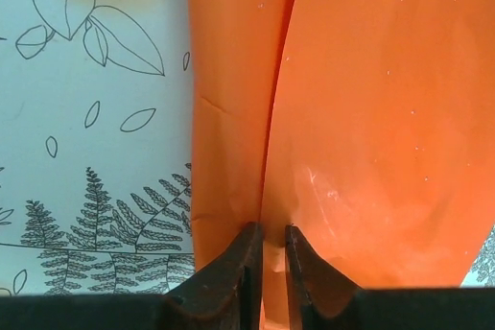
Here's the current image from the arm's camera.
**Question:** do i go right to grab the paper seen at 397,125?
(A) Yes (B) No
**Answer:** (A) Yes

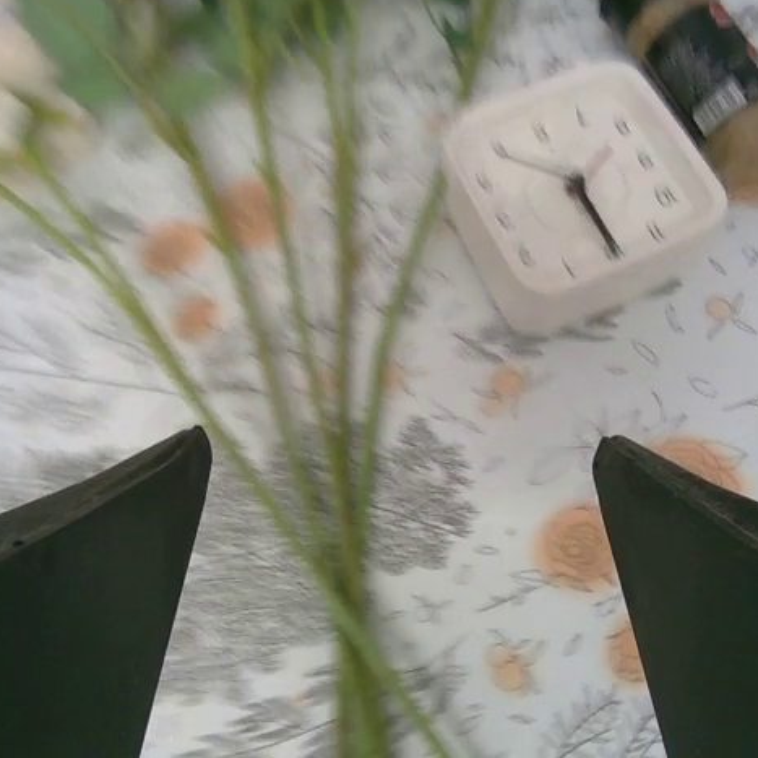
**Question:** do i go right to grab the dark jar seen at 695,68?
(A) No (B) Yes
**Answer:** (B) Yes

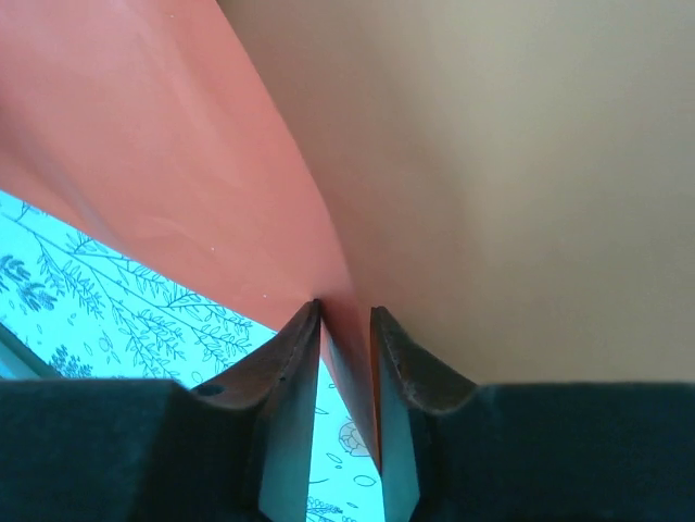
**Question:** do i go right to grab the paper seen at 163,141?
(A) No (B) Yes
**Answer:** (A) No

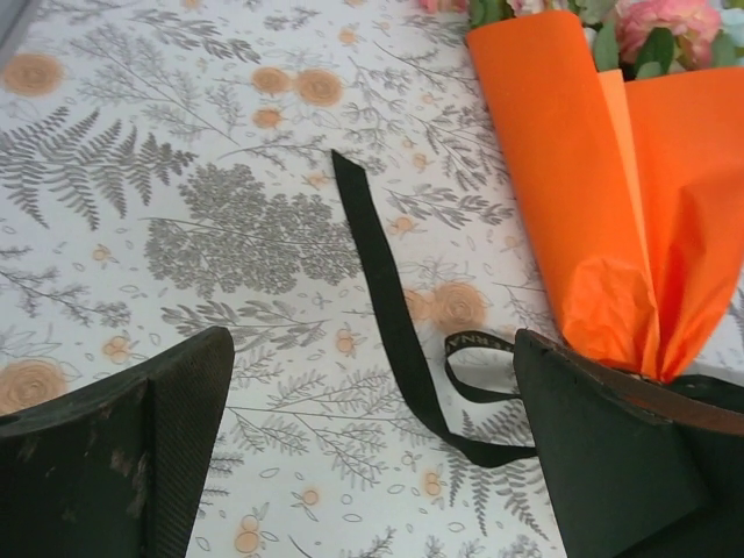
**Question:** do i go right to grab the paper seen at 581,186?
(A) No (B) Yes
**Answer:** (B) Yes

